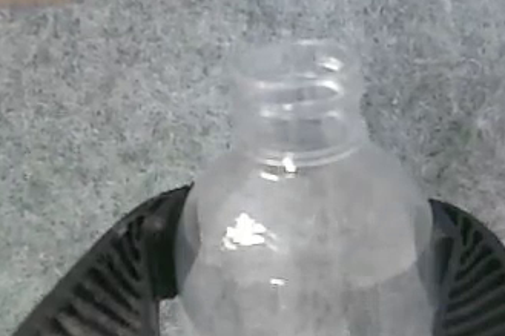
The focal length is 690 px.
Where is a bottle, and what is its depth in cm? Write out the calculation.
Location: (307, 280)
Endpoints: (177, 256), (432, 256)
Apparent size = 432 - 177 = 255 px
Physical size ≈ 4.6 cm
Depth = focal length * physical size / apparent size = 690 * 4.6 / 255 = 12.4 cm
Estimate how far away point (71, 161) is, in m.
0.184
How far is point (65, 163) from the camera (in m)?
0.183
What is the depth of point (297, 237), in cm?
12.8
